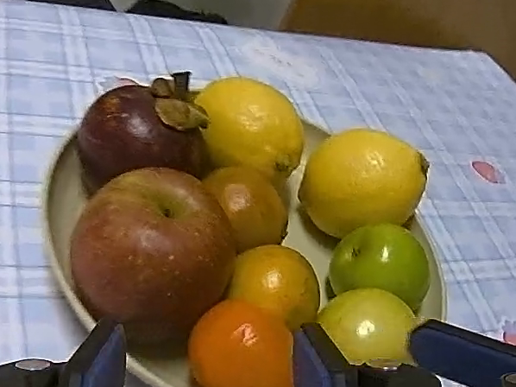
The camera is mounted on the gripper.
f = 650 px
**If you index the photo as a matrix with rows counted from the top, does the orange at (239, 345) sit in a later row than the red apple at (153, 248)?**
yes

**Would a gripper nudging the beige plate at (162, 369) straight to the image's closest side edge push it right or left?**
left

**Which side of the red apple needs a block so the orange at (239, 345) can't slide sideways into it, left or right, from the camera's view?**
right

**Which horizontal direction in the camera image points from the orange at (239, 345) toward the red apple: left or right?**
left

